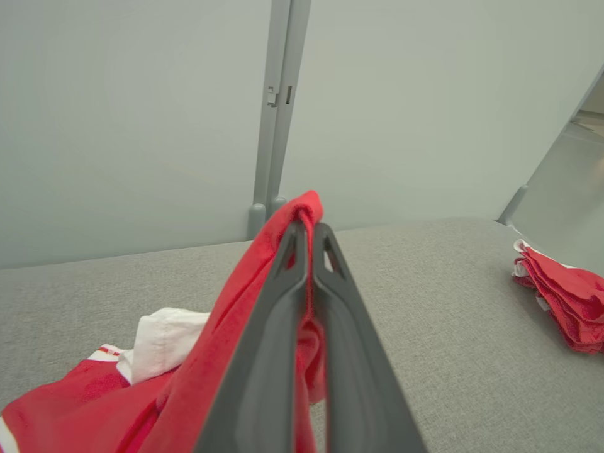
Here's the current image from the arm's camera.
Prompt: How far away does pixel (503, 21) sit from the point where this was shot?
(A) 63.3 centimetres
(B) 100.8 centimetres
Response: A

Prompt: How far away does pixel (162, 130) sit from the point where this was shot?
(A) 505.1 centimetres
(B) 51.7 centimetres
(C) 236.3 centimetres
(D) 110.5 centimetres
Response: B

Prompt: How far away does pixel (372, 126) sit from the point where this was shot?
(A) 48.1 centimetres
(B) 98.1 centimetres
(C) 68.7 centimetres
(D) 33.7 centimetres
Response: C

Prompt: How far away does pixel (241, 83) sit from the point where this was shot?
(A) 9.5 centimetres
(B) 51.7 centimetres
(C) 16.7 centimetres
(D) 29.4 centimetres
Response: B

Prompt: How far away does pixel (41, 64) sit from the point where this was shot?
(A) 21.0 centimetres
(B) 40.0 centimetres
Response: B

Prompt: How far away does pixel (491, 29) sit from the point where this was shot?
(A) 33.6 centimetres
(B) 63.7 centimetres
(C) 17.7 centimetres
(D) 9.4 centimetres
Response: B

